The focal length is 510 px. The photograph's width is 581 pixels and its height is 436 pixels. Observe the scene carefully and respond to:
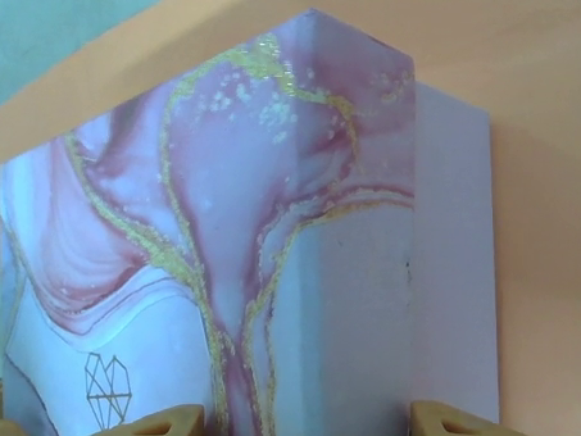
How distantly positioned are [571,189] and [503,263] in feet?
0.080

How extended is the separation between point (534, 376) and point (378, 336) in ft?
0.218

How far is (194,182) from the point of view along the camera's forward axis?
0.092m

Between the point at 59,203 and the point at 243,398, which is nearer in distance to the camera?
the point at 243,398

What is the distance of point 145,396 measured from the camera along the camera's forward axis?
0.108m

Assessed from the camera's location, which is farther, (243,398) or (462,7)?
(462,7)

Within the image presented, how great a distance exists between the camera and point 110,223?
11.6cm

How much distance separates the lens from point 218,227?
0.285 feet

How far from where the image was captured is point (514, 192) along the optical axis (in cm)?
12.5

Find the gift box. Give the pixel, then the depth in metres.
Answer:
(218, 198), 0.087 metres

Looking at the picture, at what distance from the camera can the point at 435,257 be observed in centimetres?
10.1

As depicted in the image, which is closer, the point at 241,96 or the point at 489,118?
the point at 241,96

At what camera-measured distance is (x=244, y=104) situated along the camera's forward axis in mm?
83

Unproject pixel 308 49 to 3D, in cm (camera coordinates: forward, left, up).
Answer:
(7.5, -0.3, 2.4)

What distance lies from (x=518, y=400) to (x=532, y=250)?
0.129 ft

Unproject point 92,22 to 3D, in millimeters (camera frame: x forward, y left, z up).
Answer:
(268, 102, 101)

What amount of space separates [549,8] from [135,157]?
10.0 centimetres

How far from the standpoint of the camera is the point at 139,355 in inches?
4.31
